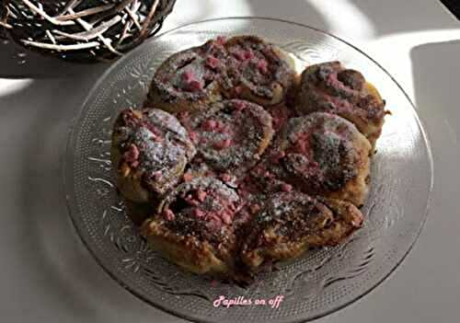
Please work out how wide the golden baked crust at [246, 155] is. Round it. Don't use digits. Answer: Twenty-two centimetres.
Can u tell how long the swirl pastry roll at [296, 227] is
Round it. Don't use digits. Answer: Nine centimetres.
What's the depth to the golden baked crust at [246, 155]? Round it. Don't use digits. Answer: Seventy-nine centimetres.
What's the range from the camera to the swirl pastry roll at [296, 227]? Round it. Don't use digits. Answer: Seventy-four centimetres.
